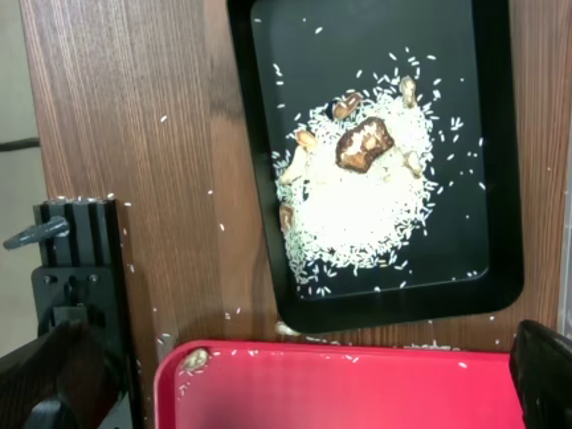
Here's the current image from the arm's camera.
[INFO] the red tray at pixel (x=269, y=384) L/R of the fingertips: Left
[INFO] the red tray at pixel (x=269, y=384) along-axis offset from the gripper tips: 194 millimeters
